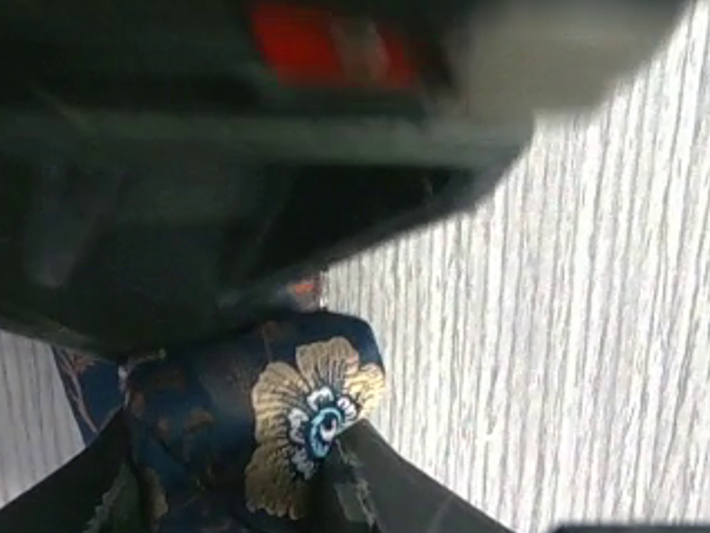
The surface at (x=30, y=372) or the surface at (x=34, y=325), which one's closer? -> the surface at (x=34, y=325)
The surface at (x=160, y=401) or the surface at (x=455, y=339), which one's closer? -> the surface at (x=160, y=401)
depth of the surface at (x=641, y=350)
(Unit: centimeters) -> 16.3cm
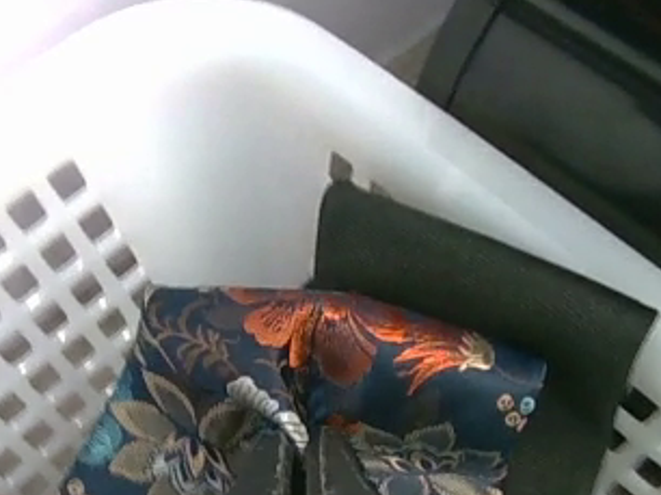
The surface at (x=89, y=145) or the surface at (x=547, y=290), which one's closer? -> the surface at (x=547, y=290)
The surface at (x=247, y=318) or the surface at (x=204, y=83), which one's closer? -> the surface at (x=247, y=318)
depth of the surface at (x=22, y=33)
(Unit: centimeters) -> 17.8cm
